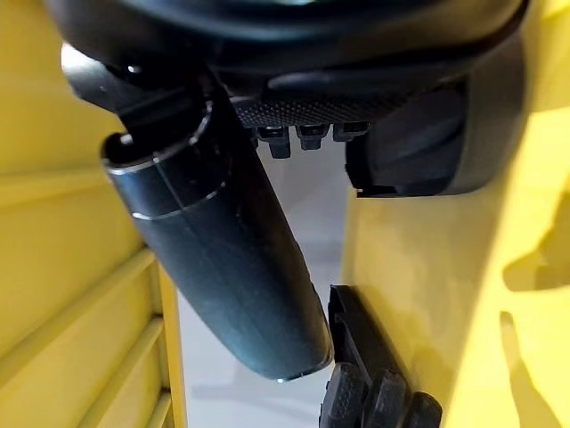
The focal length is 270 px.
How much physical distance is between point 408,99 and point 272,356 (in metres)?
0.08

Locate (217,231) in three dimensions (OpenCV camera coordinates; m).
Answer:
(-0.015, 0.002, 0.061)

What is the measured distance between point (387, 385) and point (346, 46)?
0.17m

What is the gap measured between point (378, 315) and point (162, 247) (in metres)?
0.43

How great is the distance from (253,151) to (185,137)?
0.02 meters

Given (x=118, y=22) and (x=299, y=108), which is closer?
(x=118, y=22)

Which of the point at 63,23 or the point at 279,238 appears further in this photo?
the point at 279,238

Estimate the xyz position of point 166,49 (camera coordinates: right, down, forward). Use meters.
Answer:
(-0.021, -0.029, 0.046)

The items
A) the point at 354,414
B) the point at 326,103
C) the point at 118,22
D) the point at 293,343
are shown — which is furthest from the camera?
the point at 354,414

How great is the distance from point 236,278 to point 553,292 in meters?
0.21

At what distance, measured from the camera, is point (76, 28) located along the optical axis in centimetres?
4.4

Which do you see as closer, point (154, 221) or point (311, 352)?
point (154, 221)

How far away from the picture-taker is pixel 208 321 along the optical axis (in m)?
0.08

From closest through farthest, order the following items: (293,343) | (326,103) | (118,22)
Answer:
(118,22), (326,103), (293,343)

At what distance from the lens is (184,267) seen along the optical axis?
66 mm

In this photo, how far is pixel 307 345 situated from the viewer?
0.294 ft

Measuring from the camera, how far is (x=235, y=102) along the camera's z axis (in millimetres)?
68

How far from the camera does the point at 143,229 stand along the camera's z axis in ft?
0.21

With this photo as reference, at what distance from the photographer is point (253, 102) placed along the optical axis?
68 mm

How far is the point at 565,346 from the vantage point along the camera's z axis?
0.520 ft

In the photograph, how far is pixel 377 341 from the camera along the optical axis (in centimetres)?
38.4

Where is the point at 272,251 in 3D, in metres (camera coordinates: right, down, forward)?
(-0.004, 0.008, 0.070)

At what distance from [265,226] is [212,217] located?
1.4 cm
